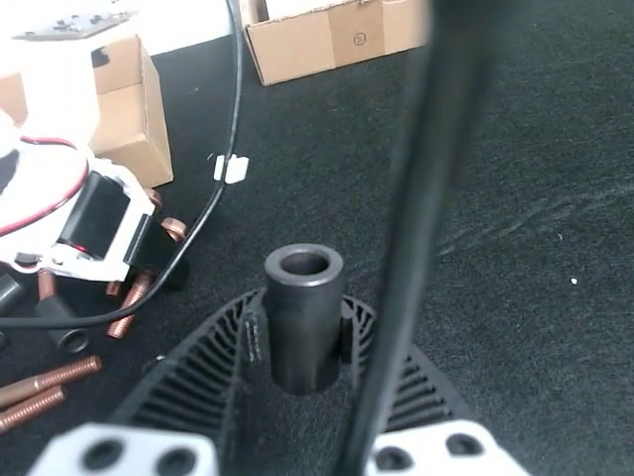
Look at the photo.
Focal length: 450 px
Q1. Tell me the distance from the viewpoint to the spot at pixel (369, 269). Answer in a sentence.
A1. The spot at pixel (369, 269) is at a depth of 23.8 centimeters.

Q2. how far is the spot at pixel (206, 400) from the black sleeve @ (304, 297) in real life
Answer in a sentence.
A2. A string stretched from the black sleeve @ (304, 297) to the spot at pixel (206, 400) would measure 3.0 centimeters.

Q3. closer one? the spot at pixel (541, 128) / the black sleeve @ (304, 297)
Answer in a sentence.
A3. The spot at pixel (541, 128) and the black sleeve @ (304, 297) differ in depth, and the closer of them is the black sleeve @ (304, 297).

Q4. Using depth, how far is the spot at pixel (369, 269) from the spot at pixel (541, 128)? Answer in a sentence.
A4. Going straight from the spot at pixel (369, 269) to the spot at pixel (541, 128) covers 14.0 centimeters.

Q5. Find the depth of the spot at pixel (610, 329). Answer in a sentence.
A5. The distance between the lens and the spot at pixel (610, 329) is 19.3 centimeters.

